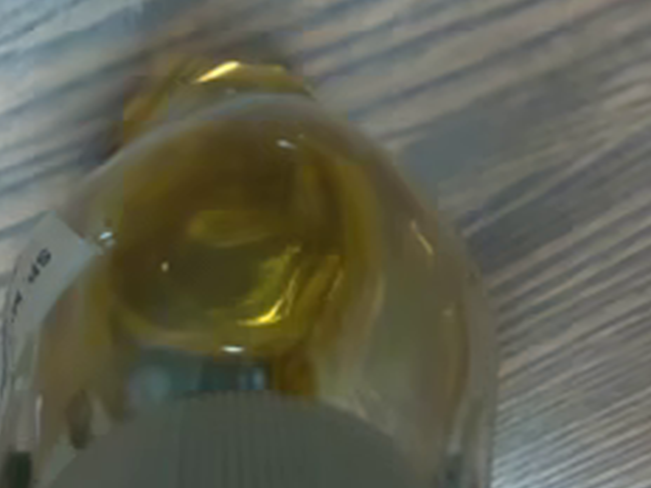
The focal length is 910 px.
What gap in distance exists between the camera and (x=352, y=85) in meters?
0.194

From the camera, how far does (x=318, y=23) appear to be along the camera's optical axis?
18.9 cm

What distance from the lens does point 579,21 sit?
0.647 ft

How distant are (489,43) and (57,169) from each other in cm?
9.6

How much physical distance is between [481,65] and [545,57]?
0.014 m

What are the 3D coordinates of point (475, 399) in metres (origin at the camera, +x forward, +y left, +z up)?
(0.213, -0.033, -0.035)

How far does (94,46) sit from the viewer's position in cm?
18.4

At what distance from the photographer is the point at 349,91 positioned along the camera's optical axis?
0.194 meters

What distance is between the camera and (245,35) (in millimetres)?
188

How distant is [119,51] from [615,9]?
0.105 metres

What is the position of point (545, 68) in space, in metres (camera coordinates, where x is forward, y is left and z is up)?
(0.199, -0.046, 0.038)

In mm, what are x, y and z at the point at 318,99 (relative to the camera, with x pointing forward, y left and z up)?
(193, 2, 31)

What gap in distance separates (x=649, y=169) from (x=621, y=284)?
2.7 cm

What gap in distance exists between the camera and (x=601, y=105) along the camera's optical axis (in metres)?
0.203

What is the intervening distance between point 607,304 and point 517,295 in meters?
0.021

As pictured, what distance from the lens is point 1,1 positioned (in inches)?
7.02

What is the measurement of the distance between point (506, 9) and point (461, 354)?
0.075 m

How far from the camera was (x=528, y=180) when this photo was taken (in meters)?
0.206
